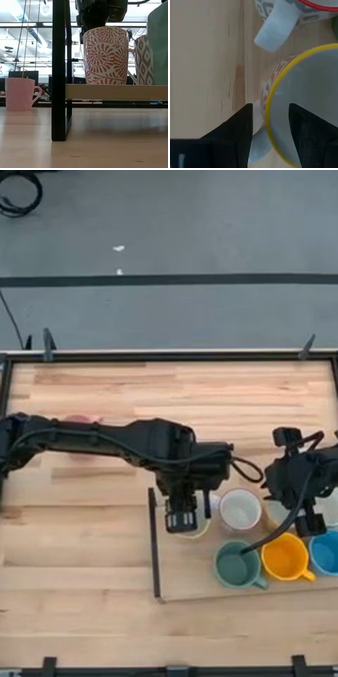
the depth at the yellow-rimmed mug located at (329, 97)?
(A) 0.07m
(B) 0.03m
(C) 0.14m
C
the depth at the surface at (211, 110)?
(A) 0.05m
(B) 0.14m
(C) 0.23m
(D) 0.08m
C
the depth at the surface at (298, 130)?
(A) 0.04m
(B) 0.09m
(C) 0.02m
B
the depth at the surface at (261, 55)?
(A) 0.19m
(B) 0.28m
A
